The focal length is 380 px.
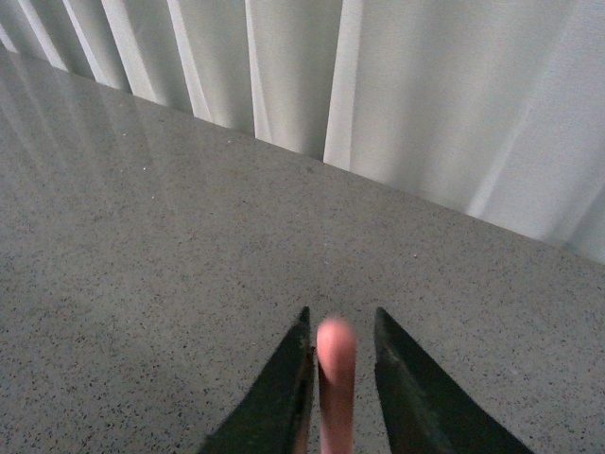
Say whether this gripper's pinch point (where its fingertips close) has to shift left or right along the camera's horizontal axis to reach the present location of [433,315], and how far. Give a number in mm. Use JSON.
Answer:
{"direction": "right", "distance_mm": 111}

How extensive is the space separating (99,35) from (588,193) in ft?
2.410

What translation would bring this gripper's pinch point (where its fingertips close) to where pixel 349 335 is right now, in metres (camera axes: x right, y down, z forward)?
(0.002, 0.001, -0.016)

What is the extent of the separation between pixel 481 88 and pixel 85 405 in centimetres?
46.2

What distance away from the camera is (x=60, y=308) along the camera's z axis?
0.344 metres

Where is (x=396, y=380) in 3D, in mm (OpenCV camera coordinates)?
(20, 32, 80)

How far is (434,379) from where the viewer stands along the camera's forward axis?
0.233 ft

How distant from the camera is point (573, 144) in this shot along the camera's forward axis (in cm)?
33.7

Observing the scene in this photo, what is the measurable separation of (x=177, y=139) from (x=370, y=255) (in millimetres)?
343

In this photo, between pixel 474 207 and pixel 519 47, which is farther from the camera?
pixel 474 207

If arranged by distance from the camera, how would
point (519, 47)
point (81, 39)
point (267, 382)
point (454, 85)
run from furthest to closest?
point (81, 39)
point (454, 85)
point (519, 47)
point (267, 382)

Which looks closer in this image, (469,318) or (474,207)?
(469,318)

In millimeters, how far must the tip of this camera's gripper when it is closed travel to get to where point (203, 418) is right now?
226

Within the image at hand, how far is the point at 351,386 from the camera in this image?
86 mm

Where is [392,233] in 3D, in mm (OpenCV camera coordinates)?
(99, 1, 418)

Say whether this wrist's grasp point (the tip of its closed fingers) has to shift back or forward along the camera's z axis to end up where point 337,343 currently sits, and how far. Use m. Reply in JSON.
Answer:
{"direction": "back", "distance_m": 0.018}

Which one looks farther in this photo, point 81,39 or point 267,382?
point 81,39

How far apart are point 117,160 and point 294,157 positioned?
24.4 cm

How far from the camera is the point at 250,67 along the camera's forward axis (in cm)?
50.0

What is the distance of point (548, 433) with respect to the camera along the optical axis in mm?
270

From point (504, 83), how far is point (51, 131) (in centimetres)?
62.1

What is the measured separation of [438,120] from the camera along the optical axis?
17.06 inches

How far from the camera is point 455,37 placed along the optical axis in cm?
36.9

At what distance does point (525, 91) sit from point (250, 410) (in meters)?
0.378

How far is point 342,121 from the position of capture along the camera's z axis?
454 millimetres

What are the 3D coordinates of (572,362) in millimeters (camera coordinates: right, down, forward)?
(222, 108, 307)

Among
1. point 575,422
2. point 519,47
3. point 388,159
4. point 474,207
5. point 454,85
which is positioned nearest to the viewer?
point 575,422
